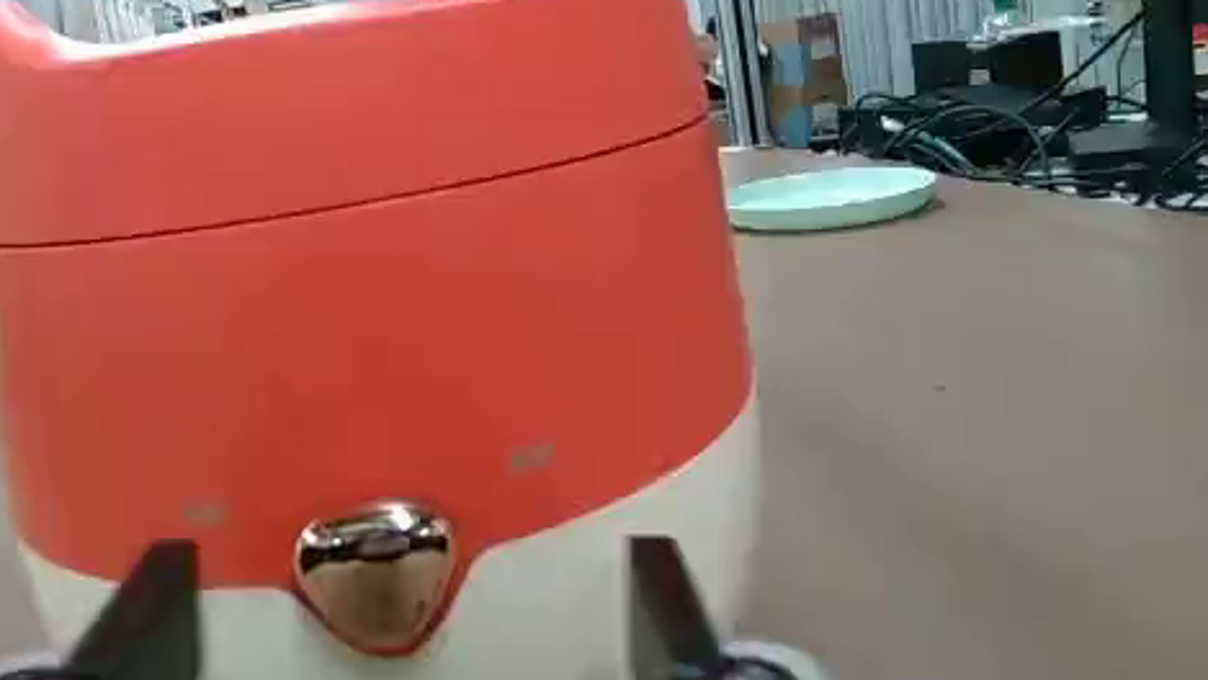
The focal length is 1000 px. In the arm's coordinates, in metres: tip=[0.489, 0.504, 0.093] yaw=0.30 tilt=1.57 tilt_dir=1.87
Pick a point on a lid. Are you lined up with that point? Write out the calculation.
Lid: pixel (341, 109)
Spot straight below the gripper: below the picture
Offset right in the picture ≈ -0.002 m
Offset up in the picture ≈ 0.011 m
Picture right, in the arm's axes = (cos(yaw), sin(yaw)) = (cos(0.30), sin(0.30)) = (0.955, 0.296)
Picture up, in the arm's axes = (-sin(yaw), cos(yaw)) = (-0.296, 0.955)
Move = offset right * picture right + offset up * picture up = -0.002 * (0.955, 0.296) + 0.011 * (-0.296, 0.955) = (-0.005, 0.010) m
New position = tip + move = (0.489, 0.504) + (-0.005, 0.010) = (0.484, 0.514) m
Distance to move = sqrt((-0.005)^2 + 0.010^2) = 0.011 m
Lined up (within 0.02 m)? 0.011 < 0.02, so yes
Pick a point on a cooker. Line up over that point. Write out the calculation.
Cooker: pixel (423, 673)
Spot straight below the gripper: below the picture
Offset right in the picture ≈ -0.005 m
Offset up in the picture ≈ 0.014 m
Picture right, in the arm's axes = (cos(yaw), sin(yaw)) = (cos(0.30), sin(0.30)) = (0.955, 0.296)
Picture up, in the arm's axes = (-sin(yaw), cos(yaw)) = (-0.296, 0.955)
Move = offset right * picture right + offset up * picture up = -0.005 * (0.955, 0.296) + 0.014 * (-0.296, 0.955) = (-0.009, 0.012) m
New position = tip + move = (0.489, 0.504) + (-0.009, 0.012) = (0.480, 0.516) m
Distance to move = sqrt((-0.009)^2 + 0.012^2) = 0.015 m
Lined up before moving (within 0.02 m)? 0.015 < 0.02, so yes
